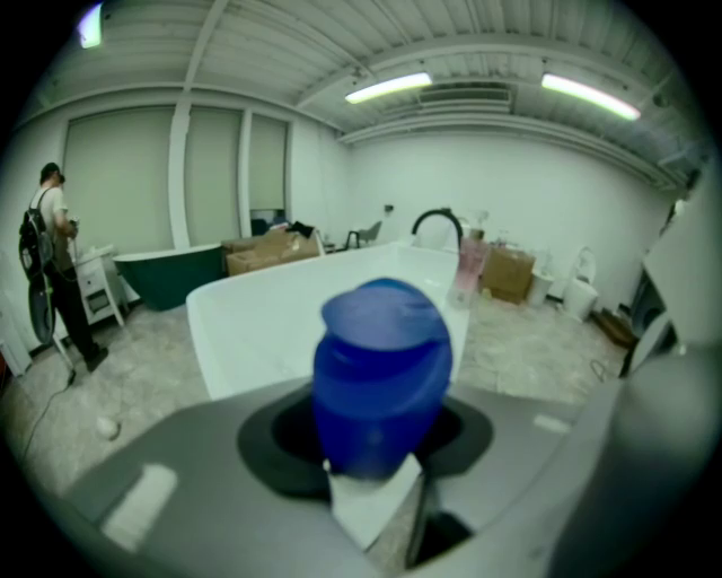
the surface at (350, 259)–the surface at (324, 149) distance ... 3.3 meters
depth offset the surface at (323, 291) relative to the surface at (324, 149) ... -2.0 meters
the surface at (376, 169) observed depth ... 3.1 meters
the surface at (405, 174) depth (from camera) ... 2.8 meters
